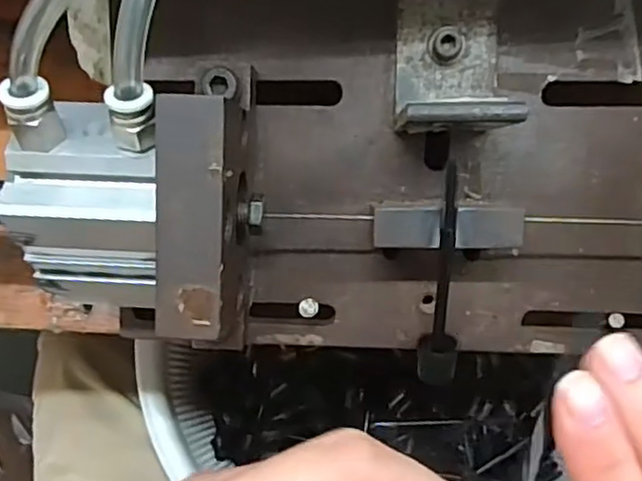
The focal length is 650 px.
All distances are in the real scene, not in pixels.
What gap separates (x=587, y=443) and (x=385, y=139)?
13.6cm

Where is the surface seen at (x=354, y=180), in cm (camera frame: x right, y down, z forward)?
(1.2, -2.2, 25.4)

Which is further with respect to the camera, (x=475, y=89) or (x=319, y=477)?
(x=475, y=89)

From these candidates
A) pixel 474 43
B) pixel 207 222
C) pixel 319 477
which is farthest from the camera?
pixel 474 43

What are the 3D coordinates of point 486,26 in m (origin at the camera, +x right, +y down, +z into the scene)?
(0.057, -0.074, 0.243)

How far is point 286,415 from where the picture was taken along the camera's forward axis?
0.44 meters

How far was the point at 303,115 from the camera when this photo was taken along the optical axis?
25.3cm

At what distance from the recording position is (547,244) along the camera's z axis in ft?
0.83

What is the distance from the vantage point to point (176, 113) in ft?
0.61

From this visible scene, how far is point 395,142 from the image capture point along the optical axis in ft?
0.83

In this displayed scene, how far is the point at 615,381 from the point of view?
0.16 metres

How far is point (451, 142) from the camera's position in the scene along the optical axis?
253 millimetres

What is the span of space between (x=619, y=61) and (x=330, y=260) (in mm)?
125

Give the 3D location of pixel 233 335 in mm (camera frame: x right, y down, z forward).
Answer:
(-33, 36, 243)

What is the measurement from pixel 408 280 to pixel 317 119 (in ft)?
0.23

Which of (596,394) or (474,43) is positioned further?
(474,43)

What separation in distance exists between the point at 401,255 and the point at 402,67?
6.9 centimetres

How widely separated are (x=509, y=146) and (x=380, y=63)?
5.7cm

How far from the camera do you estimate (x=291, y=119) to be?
9.97 inches

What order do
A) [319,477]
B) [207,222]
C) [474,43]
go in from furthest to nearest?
[474,43] → [207,222] → [319,477]

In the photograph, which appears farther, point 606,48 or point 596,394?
point 606,48

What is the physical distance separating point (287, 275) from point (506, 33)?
11.8 centimetres

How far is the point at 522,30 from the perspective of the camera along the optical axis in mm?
247
